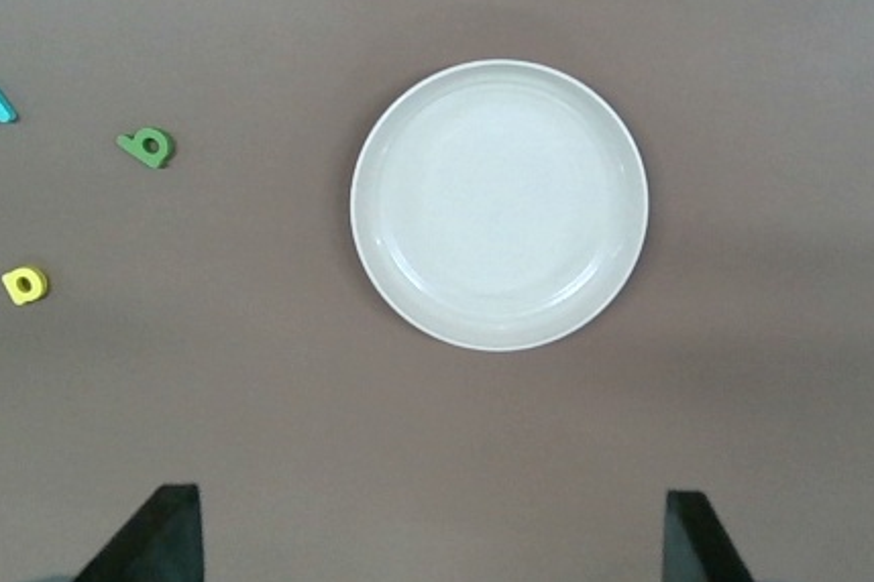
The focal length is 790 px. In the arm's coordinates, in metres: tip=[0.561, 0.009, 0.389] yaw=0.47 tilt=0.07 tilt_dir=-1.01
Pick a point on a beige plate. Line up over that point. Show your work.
Beige plate: at (500, 206)
Where the gripper would land: (467, 203)
Offset right in the image ≈ 0.022 m
Offset up in the image ≈ -0.002 m
Image right, in the arm's axes = (cos(yaw), sin(yaw)) = (cos(0.47), sin(0.47)) = (0.892, 0.453)
Image up, in the arm's axes = (-sin(yaw), cos(yaw)) = (-0.453, 0.892)
Move = offset right * image right + offset up * image up = 0.022 * (0.892, 0.453) + (-0.002) * (-0.453, 0.892) = (0.021, 0.008) m
New position = tip + move = (0.561, 0.009) + (0.021, 0.008) = (0.582, 0.017) m
Length of the move = sqrt(0.021^2 + 0.008^2) = 0.022 m
Lined up before moving (within 0.02 m)? 0.022 >= 0.02, so no
